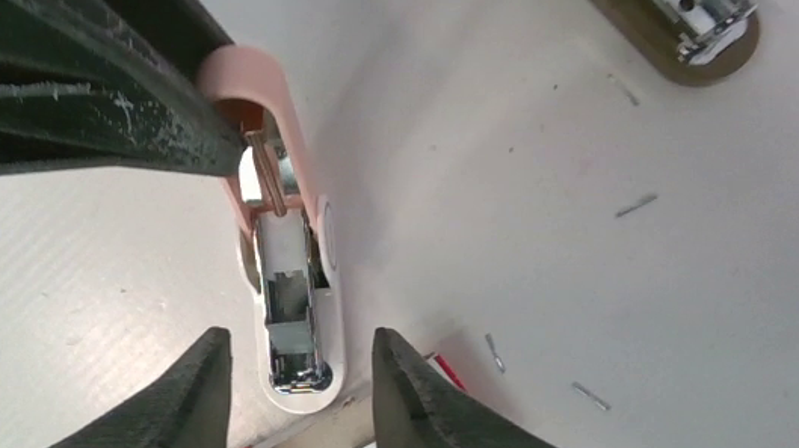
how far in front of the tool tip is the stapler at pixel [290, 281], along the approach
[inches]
Roughly 1.5 in.
